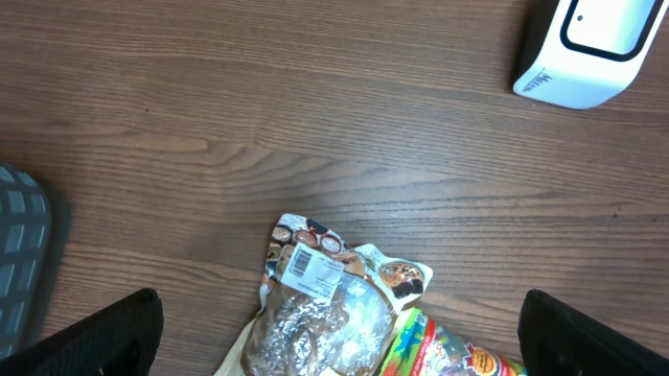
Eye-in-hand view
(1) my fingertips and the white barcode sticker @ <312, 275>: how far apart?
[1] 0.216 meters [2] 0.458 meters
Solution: [1] 0.216 meters
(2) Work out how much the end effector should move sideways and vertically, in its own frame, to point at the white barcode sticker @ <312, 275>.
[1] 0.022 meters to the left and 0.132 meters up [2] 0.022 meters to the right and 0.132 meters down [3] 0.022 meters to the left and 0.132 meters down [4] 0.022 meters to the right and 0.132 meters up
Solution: [3] 0.022 meters to the left and 0.132 meters down
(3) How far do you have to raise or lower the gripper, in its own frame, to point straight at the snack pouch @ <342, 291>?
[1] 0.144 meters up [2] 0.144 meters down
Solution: [2] 0.144 meters down
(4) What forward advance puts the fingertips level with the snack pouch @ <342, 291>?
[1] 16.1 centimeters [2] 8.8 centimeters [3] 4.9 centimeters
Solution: [1] 16.1 centimeters
